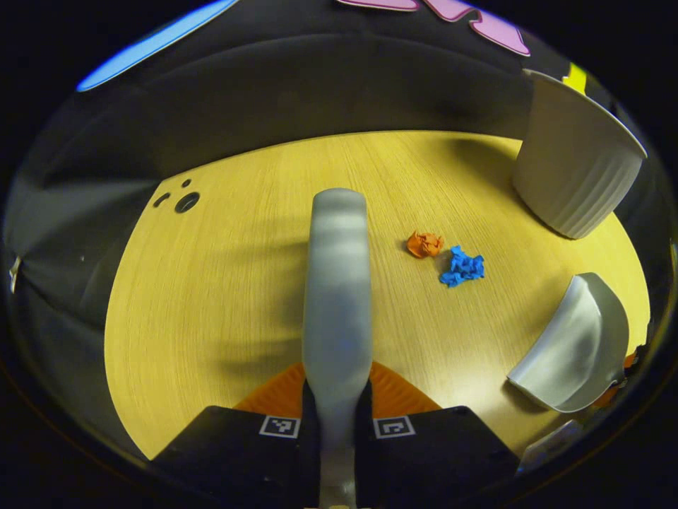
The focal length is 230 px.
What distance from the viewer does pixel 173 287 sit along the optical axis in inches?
8.96

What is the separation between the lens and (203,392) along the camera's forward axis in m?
0.155

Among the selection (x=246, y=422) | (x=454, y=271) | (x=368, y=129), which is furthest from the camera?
(x=368, y=129)

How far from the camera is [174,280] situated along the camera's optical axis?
0.234 m

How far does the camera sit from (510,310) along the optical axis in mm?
180

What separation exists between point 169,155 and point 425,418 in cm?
56.4

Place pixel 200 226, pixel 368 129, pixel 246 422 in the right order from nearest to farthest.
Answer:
pixel 246 422
pixel 200 226
pixel 368 129

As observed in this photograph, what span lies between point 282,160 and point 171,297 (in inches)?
11.86

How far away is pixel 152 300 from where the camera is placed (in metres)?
0.218

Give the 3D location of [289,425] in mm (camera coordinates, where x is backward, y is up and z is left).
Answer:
(-60, -73, 18)

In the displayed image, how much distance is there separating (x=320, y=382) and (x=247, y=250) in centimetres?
20.0

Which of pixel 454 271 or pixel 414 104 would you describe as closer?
pixel 454 271

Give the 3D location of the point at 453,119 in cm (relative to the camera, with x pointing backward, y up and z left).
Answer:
(-34.3, 31.8, -23.9)

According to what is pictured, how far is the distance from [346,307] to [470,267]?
15.3cm

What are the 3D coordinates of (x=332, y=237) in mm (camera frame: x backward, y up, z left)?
(-130, 11, 3)

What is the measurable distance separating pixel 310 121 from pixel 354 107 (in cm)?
8.7

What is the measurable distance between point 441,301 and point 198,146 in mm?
502

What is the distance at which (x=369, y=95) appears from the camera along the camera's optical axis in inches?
11.95

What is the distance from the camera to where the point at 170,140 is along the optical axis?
29.2 cm

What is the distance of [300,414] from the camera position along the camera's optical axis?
0.073 metres

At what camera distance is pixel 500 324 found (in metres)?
0.174

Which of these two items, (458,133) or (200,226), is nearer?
(200,226)
